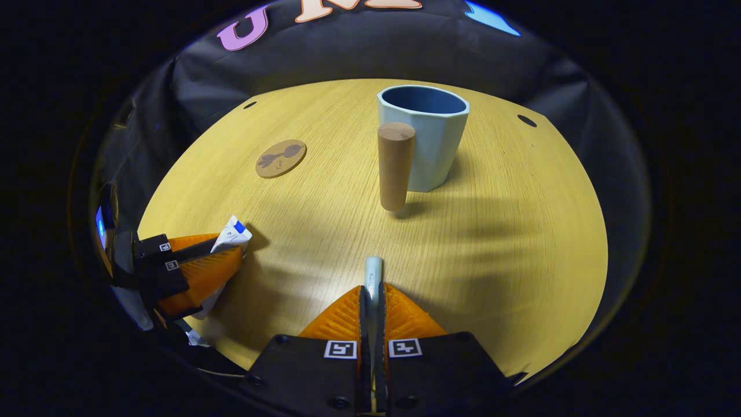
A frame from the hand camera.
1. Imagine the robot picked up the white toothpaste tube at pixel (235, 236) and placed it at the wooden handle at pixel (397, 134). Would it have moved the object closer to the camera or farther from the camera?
closer
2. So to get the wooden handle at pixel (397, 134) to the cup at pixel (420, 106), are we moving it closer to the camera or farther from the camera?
farther
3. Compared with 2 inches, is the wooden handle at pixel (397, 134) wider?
No.
